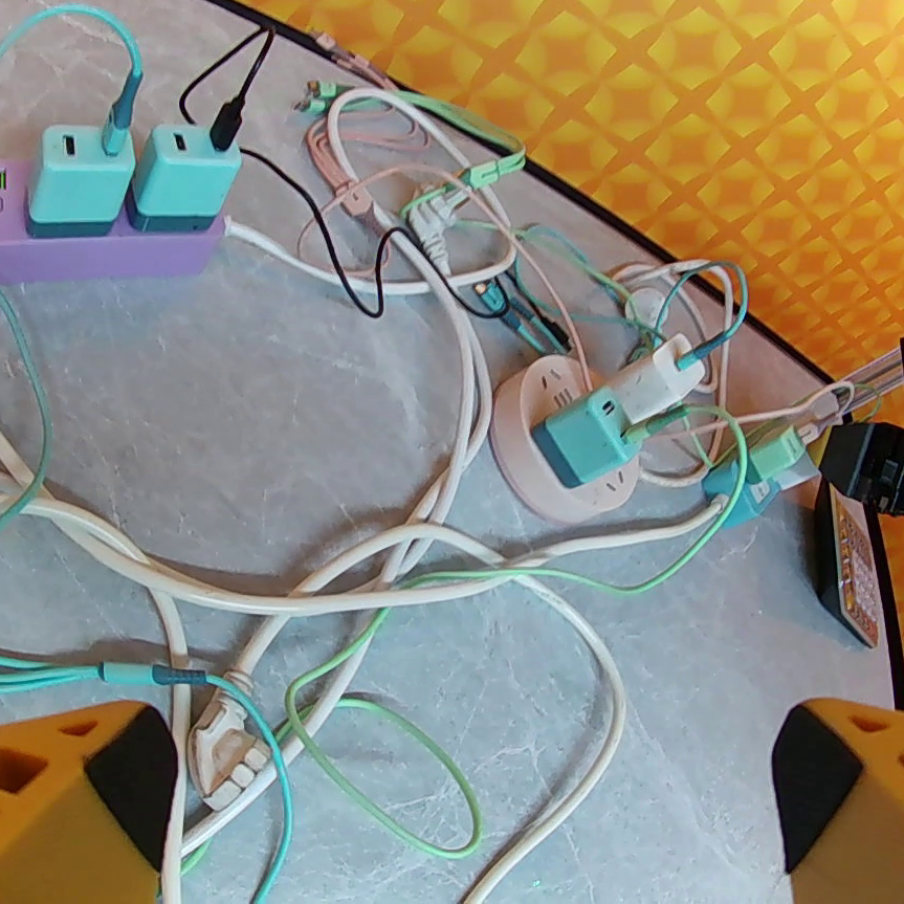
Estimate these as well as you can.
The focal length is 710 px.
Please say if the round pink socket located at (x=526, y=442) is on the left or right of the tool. right
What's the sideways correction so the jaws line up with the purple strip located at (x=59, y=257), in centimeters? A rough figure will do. 16cm to the left
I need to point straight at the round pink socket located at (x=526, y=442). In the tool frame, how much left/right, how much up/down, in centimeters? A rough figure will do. 5cm to the right and 12cm down
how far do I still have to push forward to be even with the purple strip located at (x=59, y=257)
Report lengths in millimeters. 210mm
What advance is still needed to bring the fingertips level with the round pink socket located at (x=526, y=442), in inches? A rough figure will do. 10in
